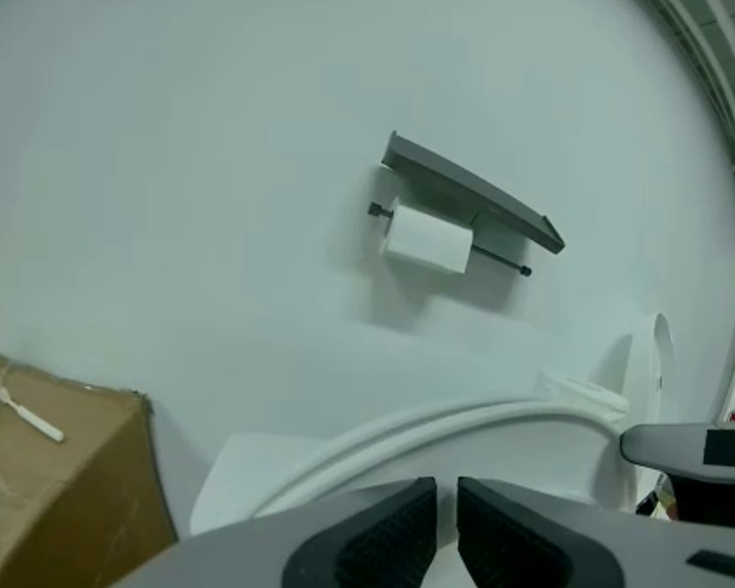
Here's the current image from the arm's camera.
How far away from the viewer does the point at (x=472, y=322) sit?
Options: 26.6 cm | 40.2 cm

40.2 cm

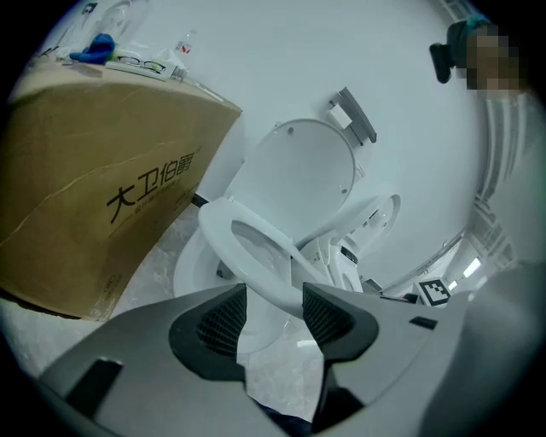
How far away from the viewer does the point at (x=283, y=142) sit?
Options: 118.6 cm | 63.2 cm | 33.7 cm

33.7 cm

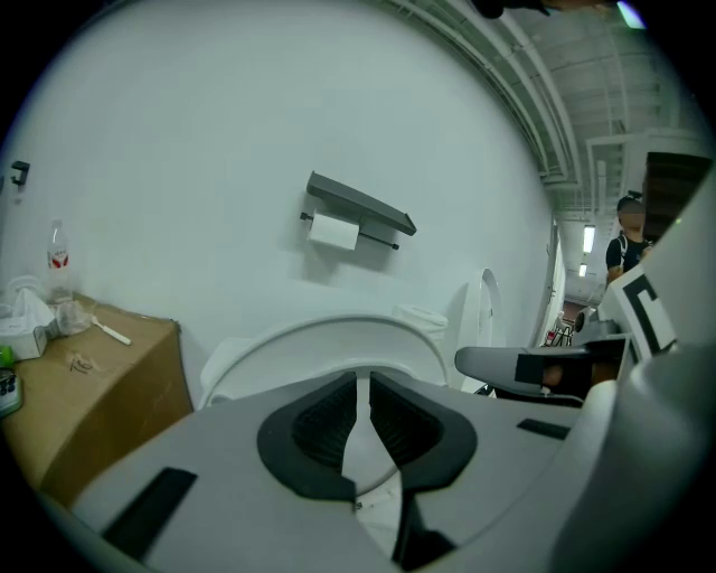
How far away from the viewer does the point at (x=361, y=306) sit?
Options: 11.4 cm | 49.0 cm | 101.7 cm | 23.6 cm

49.0 cm

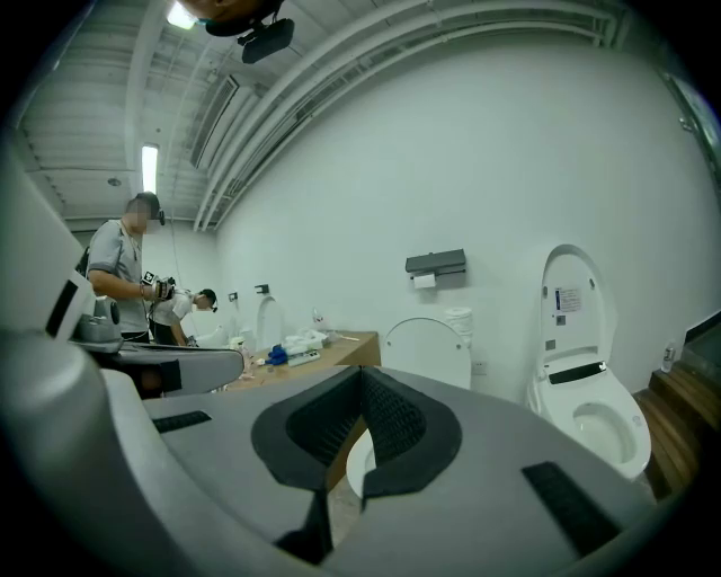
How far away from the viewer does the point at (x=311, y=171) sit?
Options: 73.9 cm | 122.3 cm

122.3 cm

